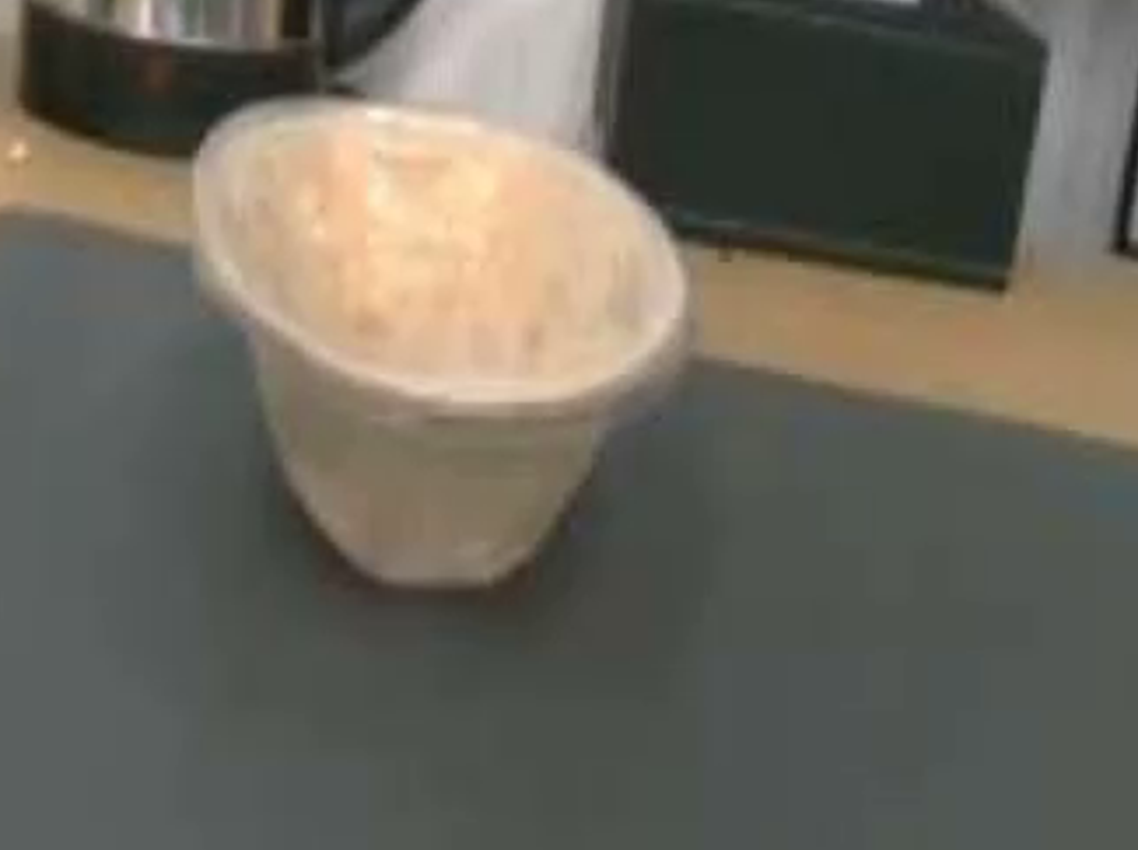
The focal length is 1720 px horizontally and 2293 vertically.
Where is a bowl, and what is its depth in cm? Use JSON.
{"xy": [449, 288], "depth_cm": 57.9}
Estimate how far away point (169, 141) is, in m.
0.78
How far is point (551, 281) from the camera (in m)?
0.57
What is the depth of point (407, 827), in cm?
38.9
